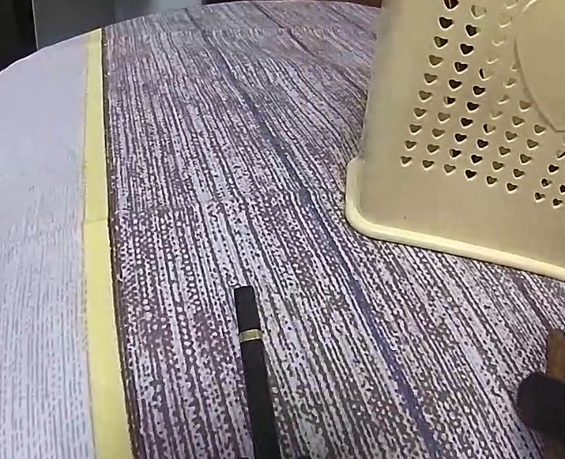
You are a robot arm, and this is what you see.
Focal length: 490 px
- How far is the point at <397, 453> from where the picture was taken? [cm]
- 12.6 centimetres
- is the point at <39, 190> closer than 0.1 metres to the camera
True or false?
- false
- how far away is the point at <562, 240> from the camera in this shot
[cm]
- 18.6 centimetres
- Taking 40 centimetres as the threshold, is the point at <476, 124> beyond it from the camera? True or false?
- false
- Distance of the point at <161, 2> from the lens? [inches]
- 30.5 inches
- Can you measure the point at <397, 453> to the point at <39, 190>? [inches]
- 7.4 inches
